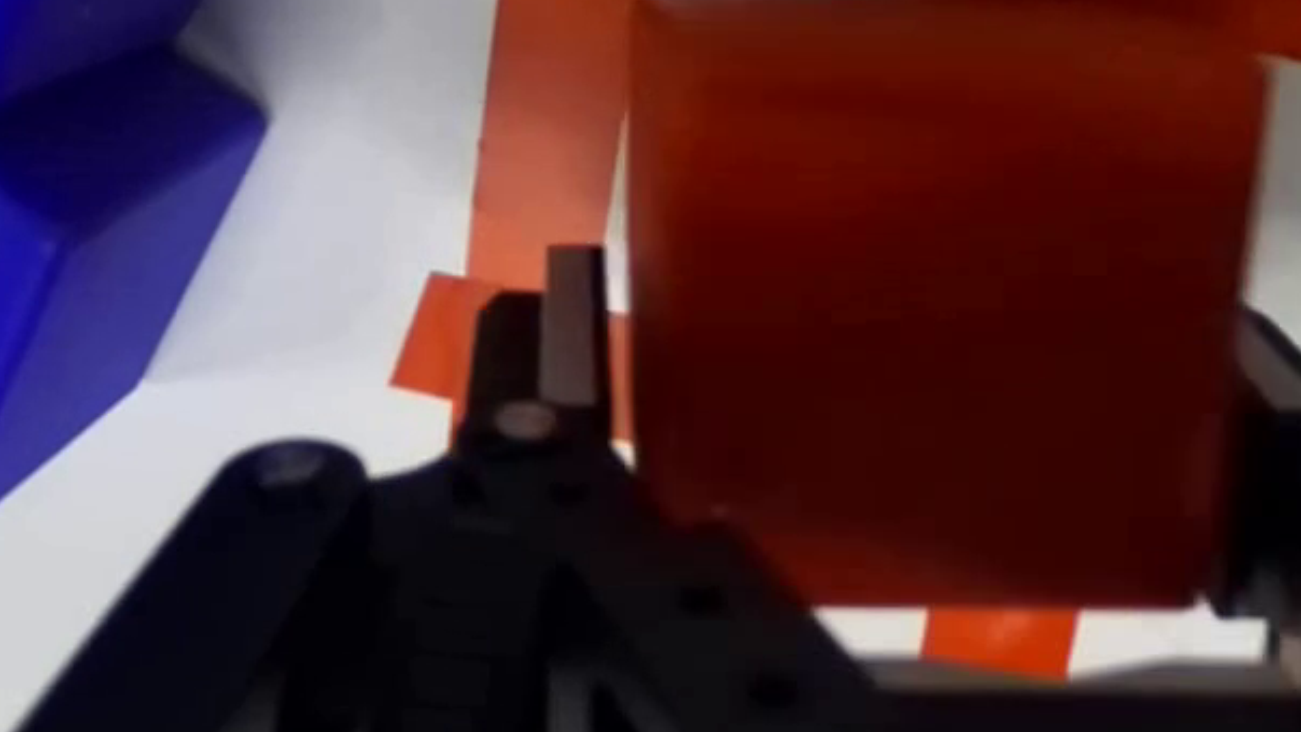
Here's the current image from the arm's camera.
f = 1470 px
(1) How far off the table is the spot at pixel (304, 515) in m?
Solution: 0.084
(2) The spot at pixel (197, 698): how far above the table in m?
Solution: 0.105
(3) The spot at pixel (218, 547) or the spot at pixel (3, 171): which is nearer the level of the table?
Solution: spot at pixel (3, 171)
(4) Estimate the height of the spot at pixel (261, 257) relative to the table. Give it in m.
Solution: 0.000
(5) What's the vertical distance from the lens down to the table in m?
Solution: 0.174
